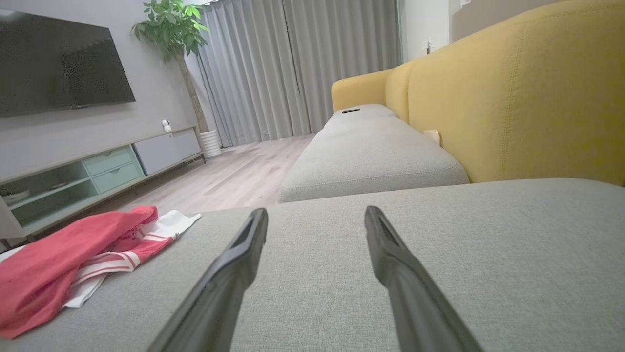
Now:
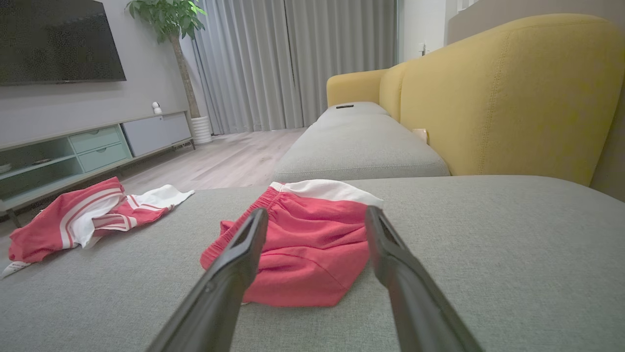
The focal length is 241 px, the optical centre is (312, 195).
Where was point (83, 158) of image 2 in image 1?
[97, 180]
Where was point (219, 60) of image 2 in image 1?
[224, 74]
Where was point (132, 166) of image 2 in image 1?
[146, 184]
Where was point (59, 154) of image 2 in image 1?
[75, 177]
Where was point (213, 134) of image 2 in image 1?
[222, 146]
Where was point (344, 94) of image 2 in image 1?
[350, 98]
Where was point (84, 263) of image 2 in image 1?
[88, 305]
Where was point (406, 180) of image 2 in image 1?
[423, 192]
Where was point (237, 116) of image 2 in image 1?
[245, 127]
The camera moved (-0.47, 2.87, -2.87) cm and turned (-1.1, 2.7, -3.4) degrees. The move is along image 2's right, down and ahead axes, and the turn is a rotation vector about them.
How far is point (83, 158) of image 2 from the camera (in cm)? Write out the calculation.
Match in image 1: (97, 180)
Lens distortion: too large to triangulate
Estimated depth ≈ 184.4 cm
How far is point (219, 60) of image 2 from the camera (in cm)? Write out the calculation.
Match in image 1: (224, 74)
Lens distortion: small
Corrected for the turn = (224, 74) rotated by (1.1, -2.7, 3.4) degrees = (218, 60)
Parallax in x = 218 − 219 = -1 px, too small to triangulate
Estimated depth ≈ 378.0 cm
